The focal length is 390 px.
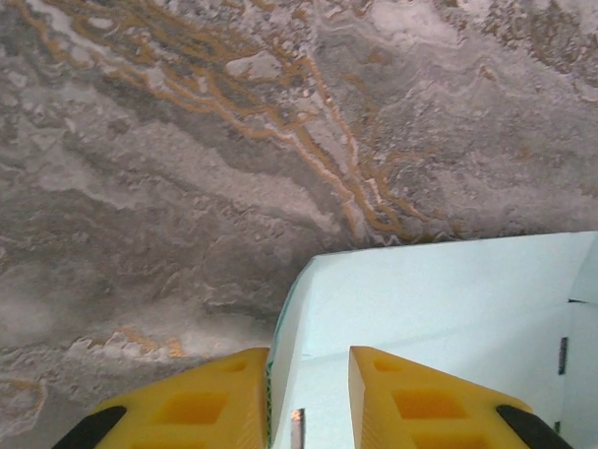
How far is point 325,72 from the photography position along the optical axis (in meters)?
0.124

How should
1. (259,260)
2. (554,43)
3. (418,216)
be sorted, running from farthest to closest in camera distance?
(554,43) > (418,216) > (259,260)

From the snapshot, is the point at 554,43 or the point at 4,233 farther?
the point at 554,43

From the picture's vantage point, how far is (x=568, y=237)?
180mm

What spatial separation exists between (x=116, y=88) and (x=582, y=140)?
0.660 ft

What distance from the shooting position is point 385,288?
0.141m

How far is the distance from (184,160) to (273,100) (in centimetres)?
3.3

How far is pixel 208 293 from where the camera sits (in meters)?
0.117

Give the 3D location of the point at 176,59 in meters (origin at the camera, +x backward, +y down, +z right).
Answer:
(-0.106, -0.045, -0.034)

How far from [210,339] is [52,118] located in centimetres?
7.4

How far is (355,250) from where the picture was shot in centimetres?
13.6

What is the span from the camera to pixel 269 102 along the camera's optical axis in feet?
0.386

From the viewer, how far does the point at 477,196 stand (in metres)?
0.157

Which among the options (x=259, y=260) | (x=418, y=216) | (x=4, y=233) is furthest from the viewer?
(x=418, y=216)

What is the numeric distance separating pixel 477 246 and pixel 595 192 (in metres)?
0.087

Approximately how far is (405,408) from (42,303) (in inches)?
3.60

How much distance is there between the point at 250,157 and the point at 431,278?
3.31 inches

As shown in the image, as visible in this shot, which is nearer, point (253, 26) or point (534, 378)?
point (253, 26)

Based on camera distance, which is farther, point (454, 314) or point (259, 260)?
point (454, 314)

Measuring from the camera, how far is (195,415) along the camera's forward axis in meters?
0.073

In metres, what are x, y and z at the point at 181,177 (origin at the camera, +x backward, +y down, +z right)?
(-0.110, -0.013, -0.033)

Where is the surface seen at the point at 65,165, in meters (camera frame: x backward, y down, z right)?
(-0.098, -0.015, -0.059)

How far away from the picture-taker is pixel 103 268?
10.4cm
